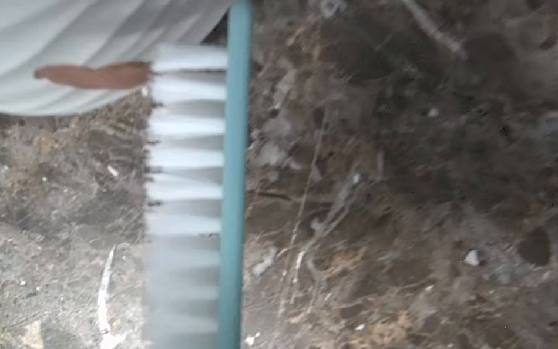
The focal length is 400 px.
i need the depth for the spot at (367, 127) about 20 cm
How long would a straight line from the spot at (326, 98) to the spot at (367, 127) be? about 2 cm
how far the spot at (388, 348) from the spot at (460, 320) about 4 cm
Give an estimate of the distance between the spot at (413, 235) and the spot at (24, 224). about 19 cm
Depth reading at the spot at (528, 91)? about 21 cm
